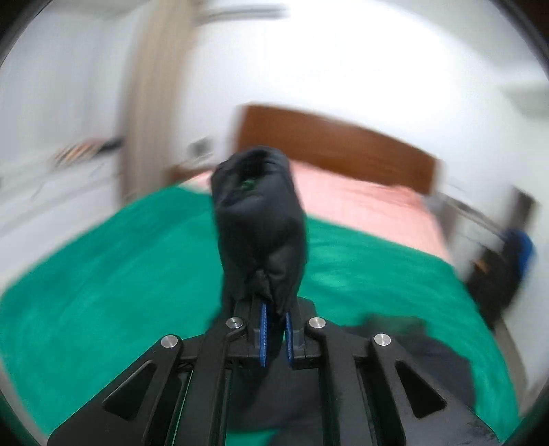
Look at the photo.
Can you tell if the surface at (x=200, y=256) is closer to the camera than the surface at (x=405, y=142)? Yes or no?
yes
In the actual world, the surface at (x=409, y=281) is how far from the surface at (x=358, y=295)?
27.8 cm
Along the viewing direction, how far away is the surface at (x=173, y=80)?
149.8 cm
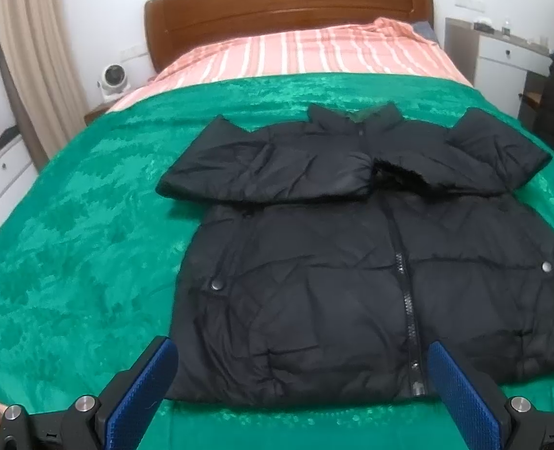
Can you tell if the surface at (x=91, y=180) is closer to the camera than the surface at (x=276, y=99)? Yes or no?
yes
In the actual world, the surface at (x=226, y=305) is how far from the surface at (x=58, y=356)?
24.7 cm
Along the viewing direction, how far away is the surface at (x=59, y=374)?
25.8 cm
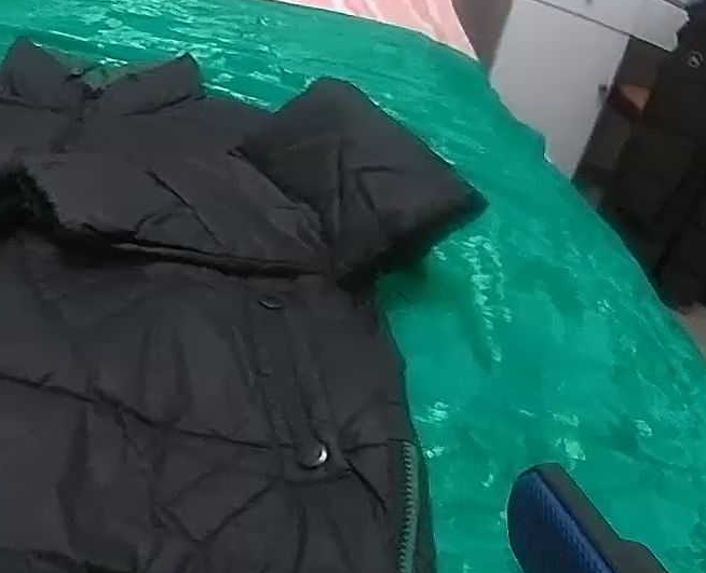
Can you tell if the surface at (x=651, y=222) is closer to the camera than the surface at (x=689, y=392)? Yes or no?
no
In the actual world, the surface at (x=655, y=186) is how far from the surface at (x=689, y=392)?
129.9 cm
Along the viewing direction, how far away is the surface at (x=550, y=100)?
182.5 cm
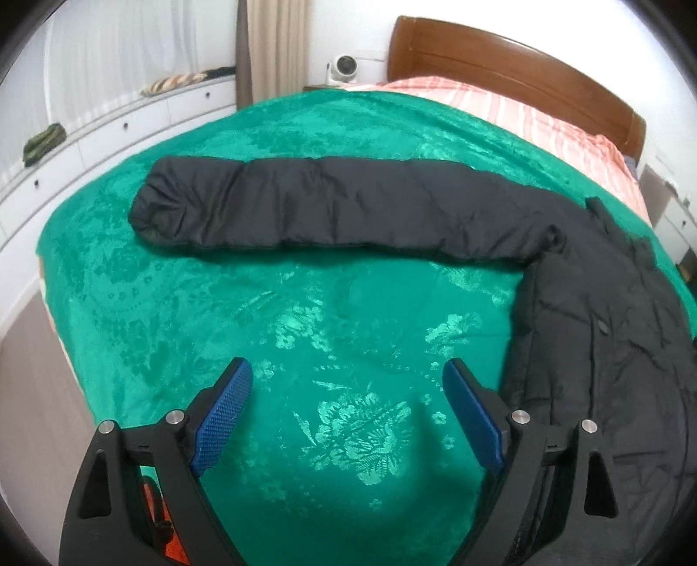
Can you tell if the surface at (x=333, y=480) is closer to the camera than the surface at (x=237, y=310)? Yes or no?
yes
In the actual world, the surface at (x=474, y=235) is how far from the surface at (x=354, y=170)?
13.4 cm
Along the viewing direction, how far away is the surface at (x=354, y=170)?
25.6 cm
